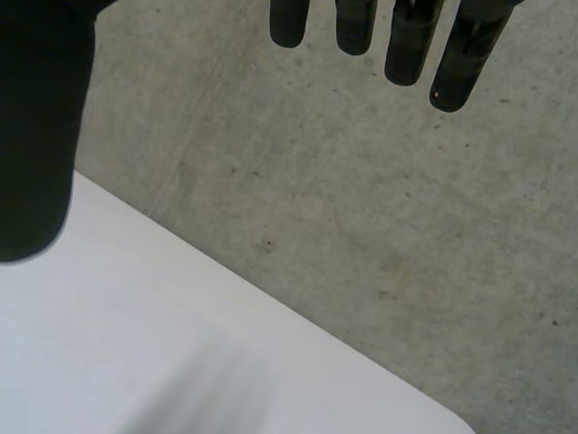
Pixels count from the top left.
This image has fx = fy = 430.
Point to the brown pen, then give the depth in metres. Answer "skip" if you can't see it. skip
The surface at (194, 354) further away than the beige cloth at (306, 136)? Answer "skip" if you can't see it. skip
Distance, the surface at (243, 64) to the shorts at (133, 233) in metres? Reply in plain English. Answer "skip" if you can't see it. skip
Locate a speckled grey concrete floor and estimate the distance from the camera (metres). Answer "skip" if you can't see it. (414, 255), 0.67 metres
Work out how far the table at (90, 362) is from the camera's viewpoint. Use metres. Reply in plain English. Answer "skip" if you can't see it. The distance between the lens and the table at (90, 362) is 0.40 metres.
